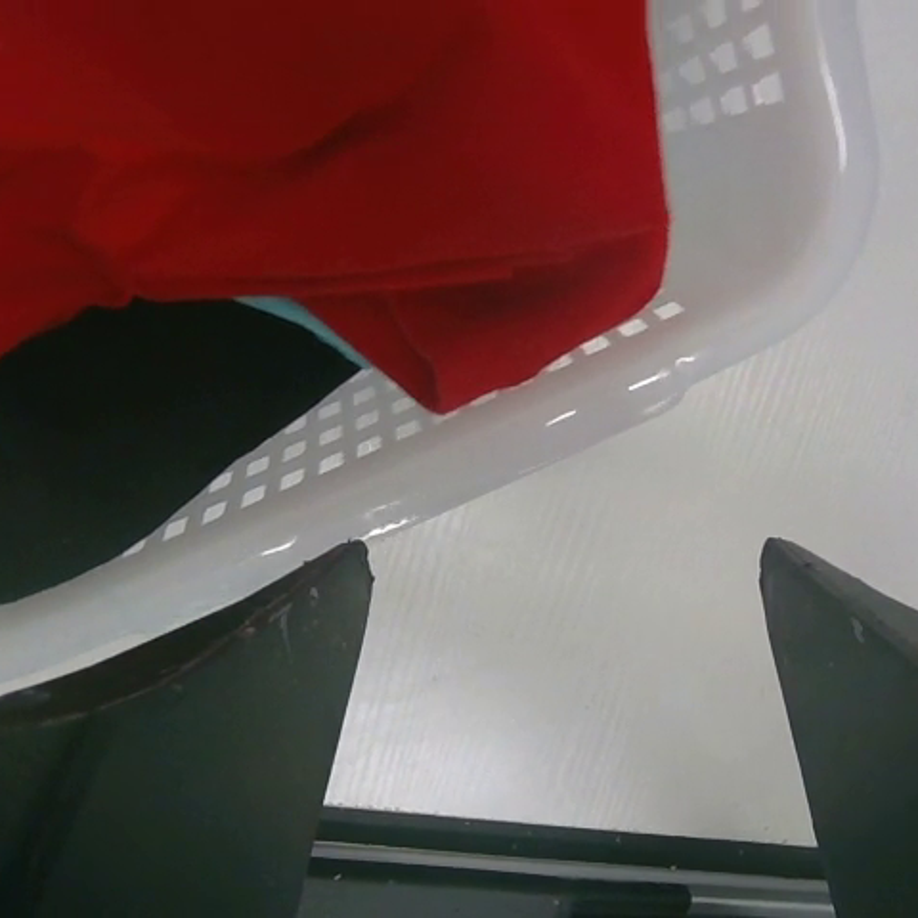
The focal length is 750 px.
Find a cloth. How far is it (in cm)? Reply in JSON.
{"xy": [98, 429], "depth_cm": 16.3}
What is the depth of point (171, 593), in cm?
16.9
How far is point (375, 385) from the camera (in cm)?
20.4
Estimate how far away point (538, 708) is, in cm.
32.8
